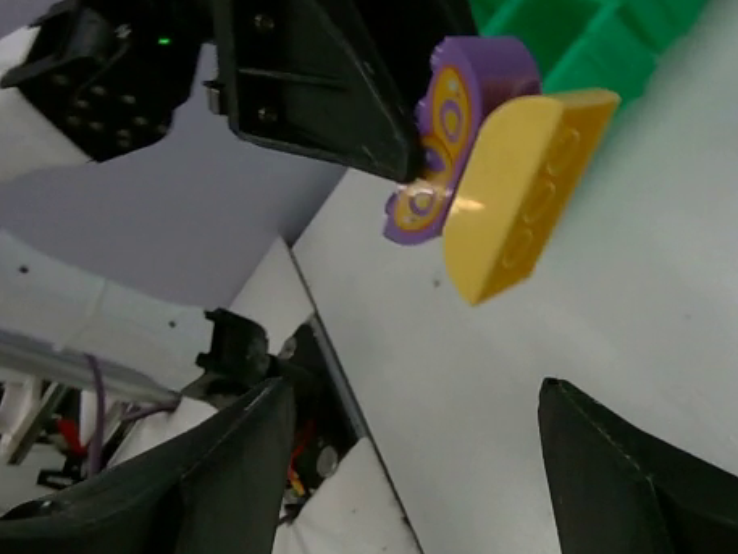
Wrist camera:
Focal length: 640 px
Need the farther of the surface at [218, 461] and the surface at [402, 551] from the camera. Tell me briefly. Answer: It would be the surface at [402, 551].
Need the farther of the surface at [141, 546] and the surface at [414, 477] from the camera. Tell me briefly. Answer: It would be the surface at [414, 477].
Need the farther of the surface at [561, 414] and the surface at [687, 218] from the camera. Tell me briefly. Answer: It would be the surface at [687, 218].
Less than 0.2 m between the lens and the surface at [666, 241]? Answer: no
